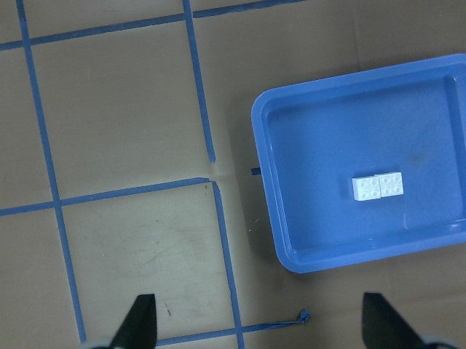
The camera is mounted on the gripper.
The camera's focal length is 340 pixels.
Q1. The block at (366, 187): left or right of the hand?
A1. Right.

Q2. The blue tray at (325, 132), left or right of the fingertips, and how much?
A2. Right: 12.1 cm.

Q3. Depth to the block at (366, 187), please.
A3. About 49.2 cm.

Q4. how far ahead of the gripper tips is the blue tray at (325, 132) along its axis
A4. About 35.8 cm.

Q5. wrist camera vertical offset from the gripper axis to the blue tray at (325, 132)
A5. Up: 8.2 cm.

